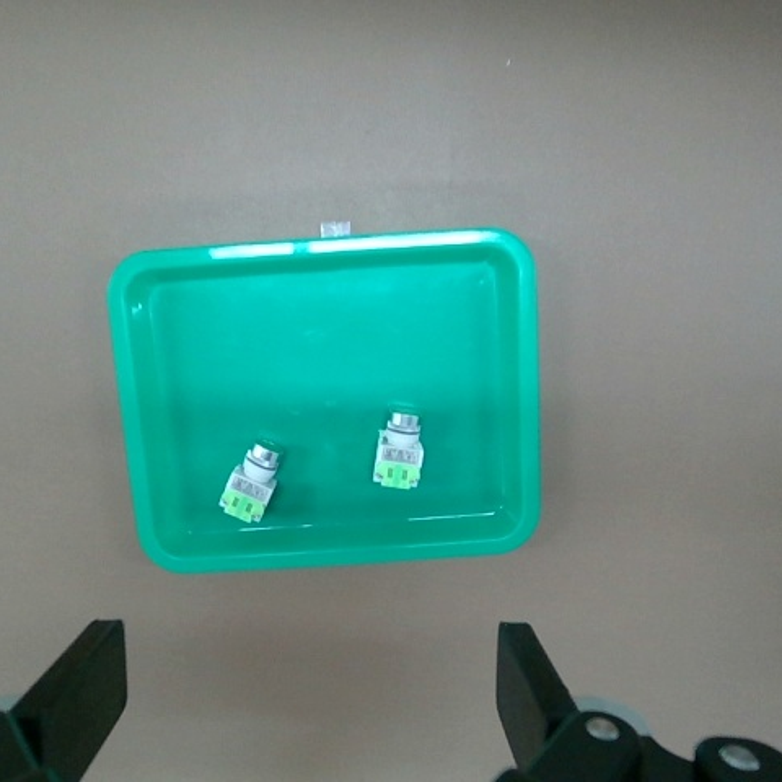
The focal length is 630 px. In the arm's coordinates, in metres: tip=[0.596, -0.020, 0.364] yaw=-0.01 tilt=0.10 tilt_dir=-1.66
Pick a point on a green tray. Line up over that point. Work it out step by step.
Green tray: at (289, 342)
Spot straight below the gripper: (344, 388)
Offset right in the image ≈ -0.044 m
Offset up in the image ≈ 0.040 m
Image right, in the arm's axes = (cos(yaw), sin(yaw)) = (cos(-0.01), sin(-0.01)) = (1.000, -0.010)
Image up, in the arm's axes = (-sin(yaw), cos(yaw)) = (0.010, 1.000)
Move = offset right * image right + offset up * image up = -0.044 * (1.000, -0.010) + 0.040 * (0.010, 1.000) = (-0.044, 0.040) m
New position = tip + move = (0.596, -0.020) + (-0.044, 0.040) = (0.552, 0.020) m
Length of the move = sqrt((-0.044)^2 + 0.040^2) = 0.059 m
Lined up to begin with (within 0.02 m)? 0.059 >= 0.02, so no
